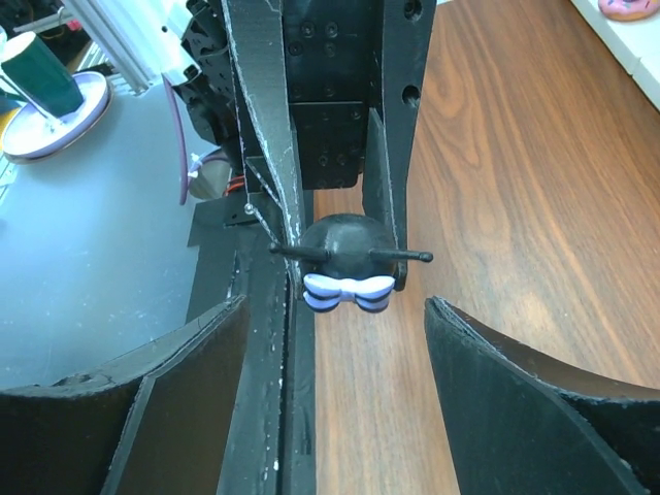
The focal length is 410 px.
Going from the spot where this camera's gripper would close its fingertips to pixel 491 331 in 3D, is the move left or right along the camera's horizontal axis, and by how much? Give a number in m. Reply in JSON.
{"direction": "right", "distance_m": 0.040}

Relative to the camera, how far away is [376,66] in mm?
172

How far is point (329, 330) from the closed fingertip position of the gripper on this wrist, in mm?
230

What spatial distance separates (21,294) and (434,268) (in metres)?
0.513

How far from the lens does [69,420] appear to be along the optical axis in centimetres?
5.1

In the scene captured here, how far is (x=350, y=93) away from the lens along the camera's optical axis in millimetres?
190

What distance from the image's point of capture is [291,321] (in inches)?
15.35

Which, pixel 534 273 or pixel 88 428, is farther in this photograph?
pixel 534 273

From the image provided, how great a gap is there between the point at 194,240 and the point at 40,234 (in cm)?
26.7

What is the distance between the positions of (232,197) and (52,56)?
43.7 cm

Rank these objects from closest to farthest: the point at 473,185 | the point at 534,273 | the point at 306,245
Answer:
the point at 306,245 < the point at 534,273 < the point at 473,185

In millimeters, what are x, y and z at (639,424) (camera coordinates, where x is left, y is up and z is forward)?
(-35, -20, 47)

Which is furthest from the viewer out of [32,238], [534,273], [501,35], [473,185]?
[32,238]

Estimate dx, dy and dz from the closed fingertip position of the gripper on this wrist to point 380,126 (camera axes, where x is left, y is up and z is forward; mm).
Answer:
(-19, 71, 21)

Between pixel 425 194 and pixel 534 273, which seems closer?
pixel 534 273

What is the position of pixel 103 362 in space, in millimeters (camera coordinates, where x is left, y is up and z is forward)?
(246, -114, 421)

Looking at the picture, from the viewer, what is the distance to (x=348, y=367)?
0.349 metres

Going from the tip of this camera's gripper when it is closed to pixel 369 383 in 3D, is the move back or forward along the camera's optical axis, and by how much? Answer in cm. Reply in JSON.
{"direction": "forward", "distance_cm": 18.8}

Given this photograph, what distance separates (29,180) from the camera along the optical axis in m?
0.649

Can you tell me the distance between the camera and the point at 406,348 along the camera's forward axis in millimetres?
344

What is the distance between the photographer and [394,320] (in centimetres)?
36.0

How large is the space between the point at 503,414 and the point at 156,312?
0.425 metres

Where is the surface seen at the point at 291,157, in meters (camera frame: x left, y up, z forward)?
(0.018, 0.038, 0.160)

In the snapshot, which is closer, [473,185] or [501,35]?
[473,185]

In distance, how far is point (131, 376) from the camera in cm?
7.3

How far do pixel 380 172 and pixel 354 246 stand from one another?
0.154 feet

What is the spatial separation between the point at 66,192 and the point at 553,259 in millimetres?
650
